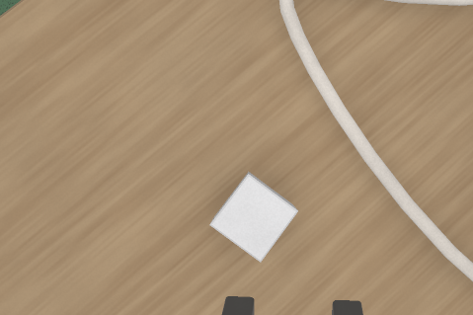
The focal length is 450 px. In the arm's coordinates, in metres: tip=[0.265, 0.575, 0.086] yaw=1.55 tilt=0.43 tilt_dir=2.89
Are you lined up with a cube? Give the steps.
Cube: pixel (254, 216)
Going straight down, the gripper lands at: (279, 261)
Offset right in the picture ≈ -0.014 m
Offset up in the picture ≈ 0.025 m
Picture right, in the arm's axes = (cos(yaw), sin(yaw)) = (cos(1.55), sin(1.55)) = (0.021, 1.000)
Picture up, in the arm's axes = (-sin(yaw), cos(yaw)) = (-1.000, 0.021)
Move = offset right × picture right + offset up × picture up = -0.014 × (0.021, 1.000) + 0.025 × (-1.000, 0.021) = (-0.025, -0.013) m
Target = tip + move = (0.265, 0.575) + (-0.025, -0.013) = (0.240, 0.562) m
Distance to move = √((-0.025)² + (-0.013)²) = 0.028 m
Lined up (within 0.02 m)? 0.028 ≥ 0.02, so no
